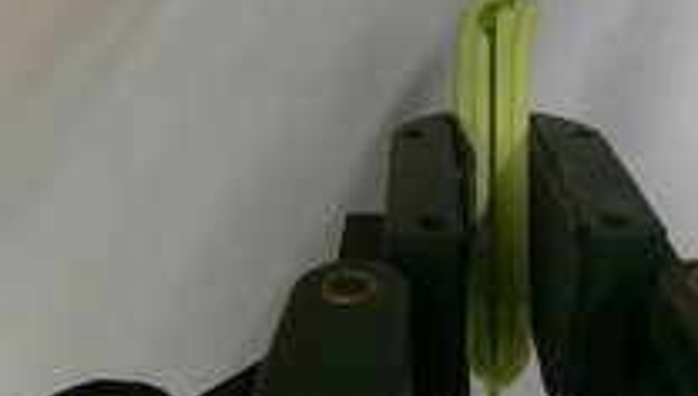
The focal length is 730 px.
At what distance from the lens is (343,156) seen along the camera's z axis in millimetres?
148

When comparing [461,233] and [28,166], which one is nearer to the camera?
[461,233]

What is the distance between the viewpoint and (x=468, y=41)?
87 mm

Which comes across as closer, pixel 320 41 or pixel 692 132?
pixel 692 132

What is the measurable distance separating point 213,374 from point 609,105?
0.09 meters

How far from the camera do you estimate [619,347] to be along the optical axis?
7.6 centimetres

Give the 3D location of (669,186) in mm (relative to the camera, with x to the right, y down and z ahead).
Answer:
(62, -2, 133)

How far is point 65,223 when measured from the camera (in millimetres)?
159

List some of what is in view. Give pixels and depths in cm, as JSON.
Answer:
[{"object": "thin green clip", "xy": [501, 179], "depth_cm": 9.0}]

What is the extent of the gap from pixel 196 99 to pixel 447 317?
9.6cm

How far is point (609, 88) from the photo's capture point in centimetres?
13.9

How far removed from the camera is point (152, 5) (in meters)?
0.16

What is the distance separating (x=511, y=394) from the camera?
0.13 m

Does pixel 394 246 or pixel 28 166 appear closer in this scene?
pixel 394 246

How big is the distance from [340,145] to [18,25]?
0.262 ft

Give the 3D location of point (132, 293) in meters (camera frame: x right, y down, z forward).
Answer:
(-0.043, 0.019, 0.153)

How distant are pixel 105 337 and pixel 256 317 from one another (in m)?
0.03

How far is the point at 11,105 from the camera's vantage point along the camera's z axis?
0.17 m
